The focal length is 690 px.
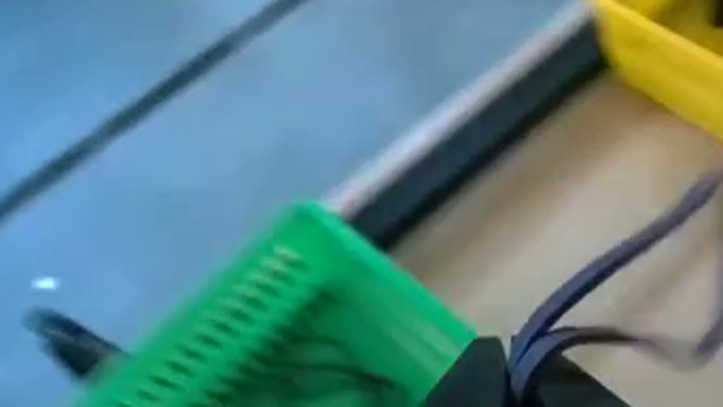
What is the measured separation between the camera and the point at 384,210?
291 millimetres

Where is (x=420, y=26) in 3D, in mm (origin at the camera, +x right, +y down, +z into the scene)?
(146, -416, 1650)

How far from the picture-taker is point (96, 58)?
193.9cm

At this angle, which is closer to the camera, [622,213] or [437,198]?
[622,213]

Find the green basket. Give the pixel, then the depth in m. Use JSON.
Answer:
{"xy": [223, 403], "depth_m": 0.274}

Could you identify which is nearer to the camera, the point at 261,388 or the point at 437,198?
the point at 261,388

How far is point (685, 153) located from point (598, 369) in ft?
0.345

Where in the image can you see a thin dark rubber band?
[615, 278]

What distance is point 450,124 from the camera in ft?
1.015

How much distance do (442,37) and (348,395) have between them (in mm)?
1436

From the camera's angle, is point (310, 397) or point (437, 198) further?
point (437, 198)

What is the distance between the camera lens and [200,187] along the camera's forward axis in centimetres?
156.9

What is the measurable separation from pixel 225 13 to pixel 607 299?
1770 mm

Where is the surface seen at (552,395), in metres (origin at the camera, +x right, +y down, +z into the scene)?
(0.023, 0.023, 0.078)

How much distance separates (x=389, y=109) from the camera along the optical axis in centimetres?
153.1

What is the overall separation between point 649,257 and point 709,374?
5.2cm

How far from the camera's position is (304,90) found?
64.75 inches

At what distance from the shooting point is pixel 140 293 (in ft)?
4.756

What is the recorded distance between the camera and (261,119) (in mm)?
1630
